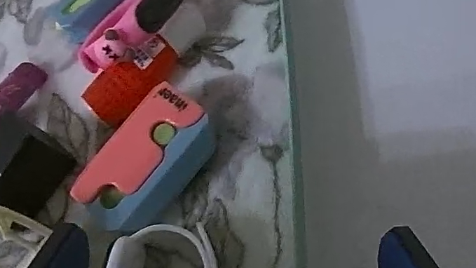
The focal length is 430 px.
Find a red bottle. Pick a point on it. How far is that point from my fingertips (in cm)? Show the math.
Where the fingertips would meet: at (233, 228), depth ≈ 12.9 cm
Red bottle: at (126, 82), depth ≈ 20.9 cm
Ahead = object depth - fingertip depth = 20.9 - 12.9 = 8.0 cm
Right of the fingertips ≈ -5.2 cm
Down from the fingertips ≈ -5.0 cm
Distance = √(ahead² + right² + down²) = √(8.0² + (-5.2)² + (-5.0)²) = 10.8 cm
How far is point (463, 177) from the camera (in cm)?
16.5
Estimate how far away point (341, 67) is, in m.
0.202
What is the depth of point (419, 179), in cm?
17.0
